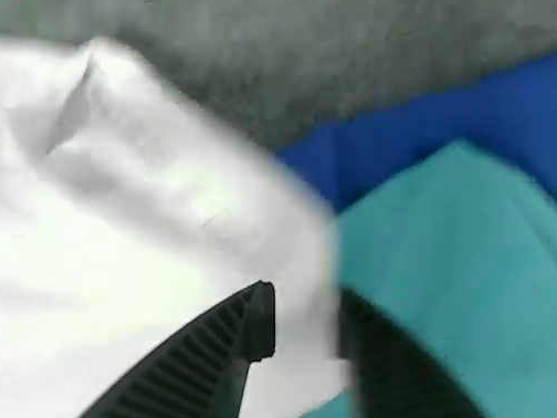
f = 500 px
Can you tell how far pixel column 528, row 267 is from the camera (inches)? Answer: In camera coordinates, pixel column 528, row 267 has a depth of 7.0 in.
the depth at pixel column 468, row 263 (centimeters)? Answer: The distance between the lens and pixel column 468, row 263 is 17.6 cm.
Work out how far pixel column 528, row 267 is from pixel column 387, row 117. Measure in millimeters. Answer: A straight line from pixel column 528, row 267 to pixel column 387, row 117 would be 79 mm long.
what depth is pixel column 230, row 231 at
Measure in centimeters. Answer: Seen from the camera, pixel column 230, row 231 lies at a depth of 16.6 cm.
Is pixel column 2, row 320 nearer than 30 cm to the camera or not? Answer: Yes
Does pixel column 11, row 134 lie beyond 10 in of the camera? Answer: No
